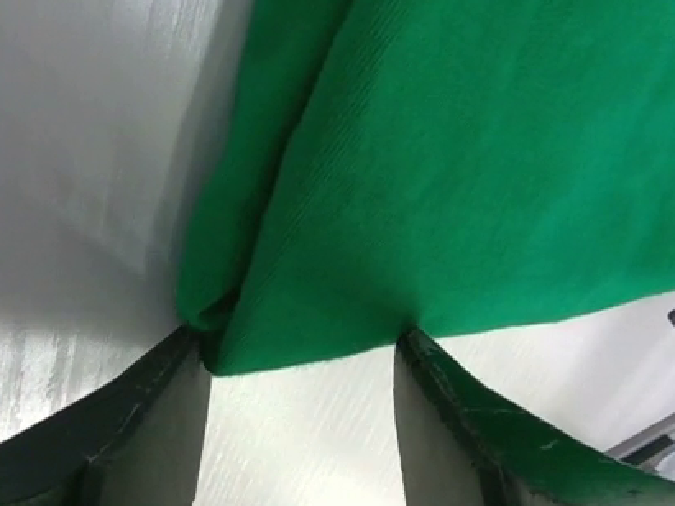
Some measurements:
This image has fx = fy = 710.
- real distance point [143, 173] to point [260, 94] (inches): 1
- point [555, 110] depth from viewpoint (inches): 5
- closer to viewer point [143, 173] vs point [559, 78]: point [143, 173]
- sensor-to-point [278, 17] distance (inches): 4
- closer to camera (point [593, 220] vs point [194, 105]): point [194, 105]
